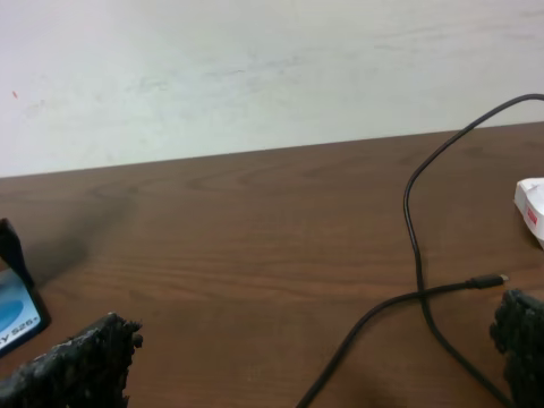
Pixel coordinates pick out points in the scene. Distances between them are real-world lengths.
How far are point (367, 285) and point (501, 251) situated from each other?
126 millimetres

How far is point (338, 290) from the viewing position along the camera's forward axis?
0.325m

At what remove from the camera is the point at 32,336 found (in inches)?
14.50

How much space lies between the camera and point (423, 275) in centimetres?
31.6

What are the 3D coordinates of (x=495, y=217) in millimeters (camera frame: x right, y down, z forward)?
(229, 13, 358)

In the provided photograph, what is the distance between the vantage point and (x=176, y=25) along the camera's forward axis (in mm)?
574

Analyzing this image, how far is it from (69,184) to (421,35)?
0.634m

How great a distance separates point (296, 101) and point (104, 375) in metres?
0.545

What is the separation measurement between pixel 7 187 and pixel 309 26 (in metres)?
0.649

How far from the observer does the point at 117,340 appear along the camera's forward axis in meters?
0.093

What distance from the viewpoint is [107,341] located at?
3.46 inches

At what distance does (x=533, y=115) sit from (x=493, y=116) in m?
0.053

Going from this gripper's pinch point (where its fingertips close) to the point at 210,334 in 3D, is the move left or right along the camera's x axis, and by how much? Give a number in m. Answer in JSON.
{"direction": "left", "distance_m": 0.058}

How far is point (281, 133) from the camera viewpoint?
62.2 centimetres

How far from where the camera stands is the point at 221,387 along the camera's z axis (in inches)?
10.72

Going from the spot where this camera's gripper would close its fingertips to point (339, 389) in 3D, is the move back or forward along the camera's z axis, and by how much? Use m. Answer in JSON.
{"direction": "forward", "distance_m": 0.154}

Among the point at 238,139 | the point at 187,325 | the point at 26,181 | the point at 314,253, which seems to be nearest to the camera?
the point at 187,325

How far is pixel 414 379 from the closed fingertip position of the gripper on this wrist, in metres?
0.191

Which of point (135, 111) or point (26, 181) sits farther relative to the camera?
point (26, 181)

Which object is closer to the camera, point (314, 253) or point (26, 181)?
point (314, 253)

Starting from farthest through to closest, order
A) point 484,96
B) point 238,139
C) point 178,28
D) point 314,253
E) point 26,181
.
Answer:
1. point 26,181
2. point 238,139
3. point 178,28
4. point 484,96
5. point 314,253

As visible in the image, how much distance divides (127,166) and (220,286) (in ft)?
1.414

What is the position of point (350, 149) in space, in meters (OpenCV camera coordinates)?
(0.124, -0.086, 0.566)

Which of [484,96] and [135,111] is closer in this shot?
[484,96]

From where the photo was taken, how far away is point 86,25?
0.614 meters

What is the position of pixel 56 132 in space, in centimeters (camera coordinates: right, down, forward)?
(-42.1, -14.1, 74.7)

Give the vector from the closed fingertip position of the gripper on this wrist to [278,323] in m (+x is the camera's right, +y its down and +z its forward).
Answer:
(-0.001, 0.066, 0.215)
